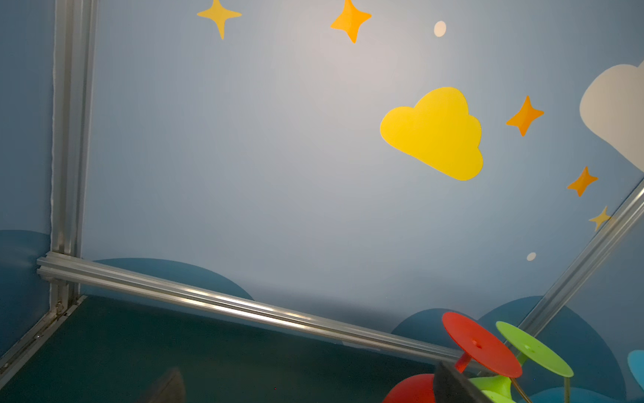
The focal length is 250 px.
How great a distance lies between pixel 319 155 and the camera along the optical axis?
1.578ft

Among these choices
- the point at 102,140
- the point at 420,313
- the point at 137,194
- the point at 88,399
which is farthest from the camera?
the point at 420,313

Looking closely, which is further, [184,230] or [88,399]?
[184,230]

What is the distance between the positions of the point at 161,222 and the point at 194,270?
11.3 centimetres

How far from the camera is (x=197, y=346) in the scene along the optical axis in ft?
1.484

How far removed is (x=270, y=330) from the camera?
566 mm

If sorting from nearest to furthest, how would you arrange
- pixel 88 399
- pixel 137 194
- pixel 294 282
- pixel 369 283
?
pixel 88 399 < pixel 137 194 < pixel 294 282 < pixel 369 283

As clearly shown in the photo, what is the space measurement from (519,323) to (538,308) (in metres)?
0.066

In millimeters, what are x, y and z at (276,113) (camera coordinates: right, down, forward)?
(-81, -136, 443)

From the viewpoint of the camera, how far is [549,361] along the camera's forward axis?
27.4 cm

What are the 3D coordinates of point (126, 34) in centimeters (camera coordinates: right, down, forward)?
(-28.1, -22.0, 37.0)

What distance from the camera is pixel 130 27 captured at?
0.369 m

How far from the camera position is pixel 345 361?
58.8 centimetres

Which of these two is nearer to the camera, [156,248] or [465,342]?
[465,342]

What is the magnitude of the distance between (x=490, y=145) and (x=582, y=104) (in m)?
0.190

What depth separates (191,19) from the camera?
0.382 metres

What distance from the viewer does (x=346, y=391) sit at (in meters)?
0.517

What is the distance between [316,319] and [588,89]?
70.0 cm

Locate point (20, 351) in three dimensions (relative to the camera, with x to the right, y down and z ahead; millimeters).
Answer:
(-470, 214, 335)

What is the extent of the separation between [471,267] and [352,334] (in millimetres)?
347

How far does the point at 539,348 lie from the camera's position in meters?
0.295

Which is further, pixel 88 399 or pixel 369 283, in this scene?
pixel 369 283

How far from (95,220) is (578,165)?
1.002 m
